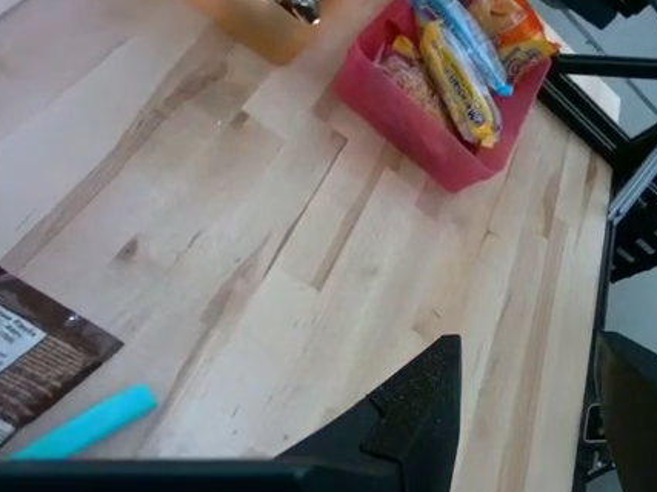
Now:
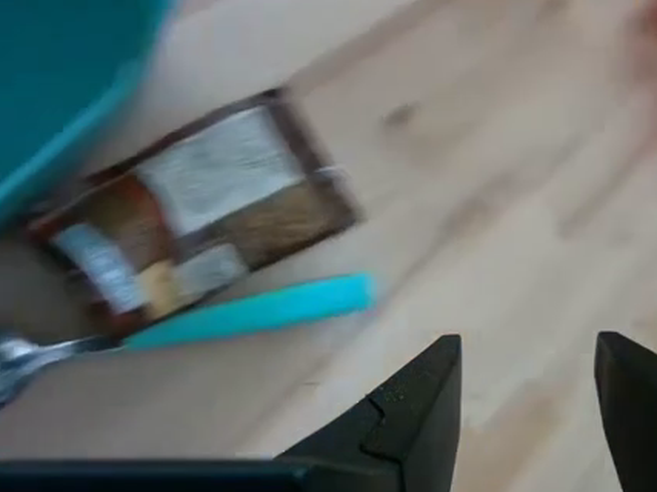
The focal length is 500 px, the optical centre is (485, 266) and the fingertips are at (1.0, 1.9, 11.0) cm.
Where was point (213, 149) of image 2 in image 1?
out of view
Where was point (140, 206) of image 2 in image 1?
out of view
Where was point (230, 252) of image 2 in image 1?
out of view
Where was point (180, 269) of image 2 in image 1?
out of view
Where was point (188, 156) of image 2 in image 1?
out of view
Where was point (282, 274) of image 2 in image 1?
[63, 411]
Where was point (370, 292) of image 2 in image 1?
[154, 395]
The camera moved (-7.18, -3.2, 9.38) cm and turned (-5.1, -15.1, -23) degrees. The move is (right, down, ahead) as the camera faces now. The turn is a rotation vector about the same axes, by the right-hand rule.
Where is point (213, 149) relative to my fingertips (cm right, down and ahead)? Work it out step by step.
Same point in image 1: out of view, so can't triangulate
Depth ≈ 22.6 cm
Right of the camera = (x − centre x) × depth ÷ focal length = (213 − 485) × 22.6 ÷ 500 = -12.3 cm
Down from the camera = (y − centre y) × depth ÷ focal length = (149 − 266) × 22.6 ÷ 500 = -5.3 cm
From the fingertips = (right, down, depth) − fingertips = (-12.3, -5.3, 22.6) − (1.0, 1.9, 11.0) = (-13.3, -7.2, 11.6) cm
If I closed now, would that point be between the fingertips? no
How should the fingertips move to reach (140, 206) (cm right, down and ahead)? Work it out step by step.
Same point in image 1: out of view, so can't triangulate
Depth ≈ 20.1 cm
Right of the camera = (x − centre x) × depth ÷ focal length = (140 − 485) × 20.1 ÷ 500 = -13.9 cm
Down from the camera = (y − centre y) × depth ÷ focal length = (206 − 266) × 20.1 ÷ 500 = -2.4 cm
From the fingertips = (right, down, depth) − fingertips = (-13.9, -2.4, 20.1) − (1.0, 1.9, 11.0) = (-14.9, -4.3, 9.1) cm
If I closed now, would that point be between the fingertips? no
